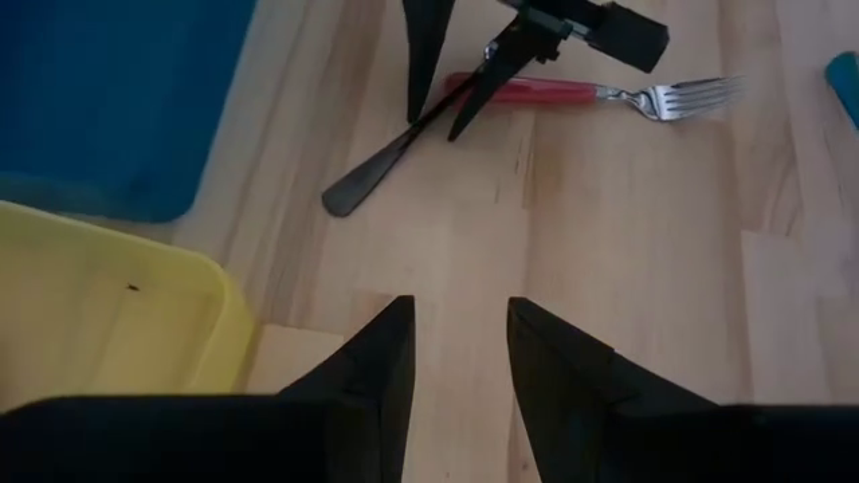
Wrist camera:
### distance left right from fingers to the red handle? In inches, please. Number only. Positive means right.
2

### The red handle relative to the end effector axis, up/down, as seen from the wrist camera? In inches, please. Number only. Positive means down.
-2

### Would the hand remain short of the red handle following a 10 inches forward move along its axis? Answer yes or no.
no

